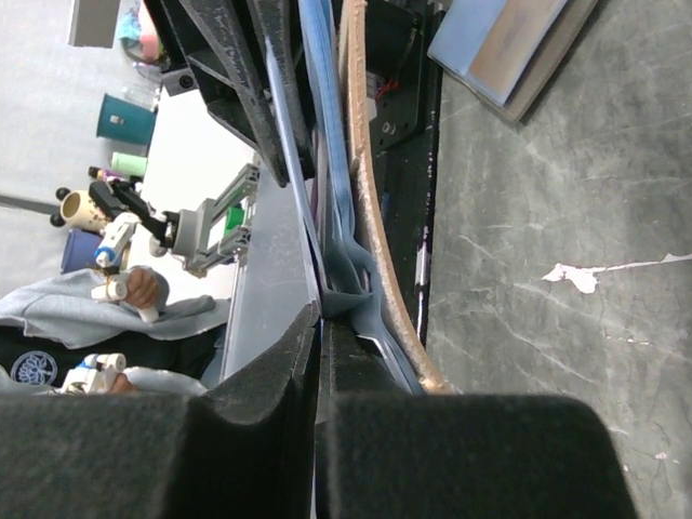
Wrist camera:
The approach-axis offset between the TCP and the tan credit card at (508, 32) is 23.8 centimetres.
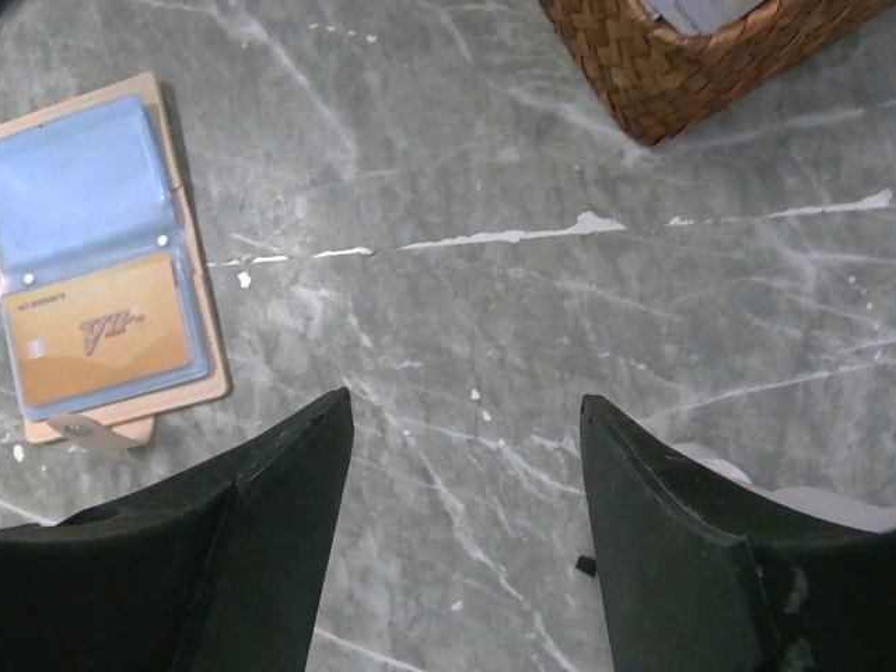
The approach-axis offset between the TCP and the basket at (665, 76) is 11.9 centimetres.
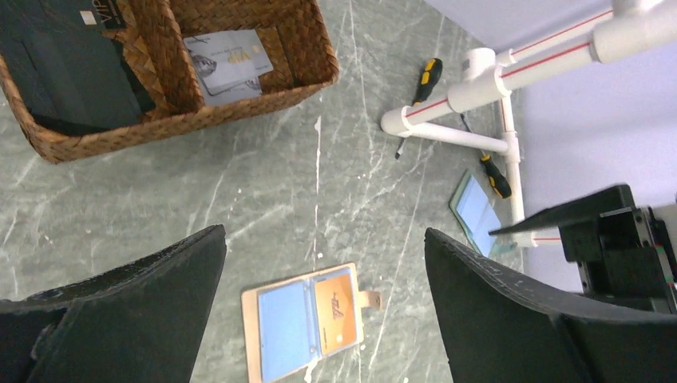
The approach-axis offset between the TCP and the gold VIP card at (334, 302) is 8.2 centimetres.
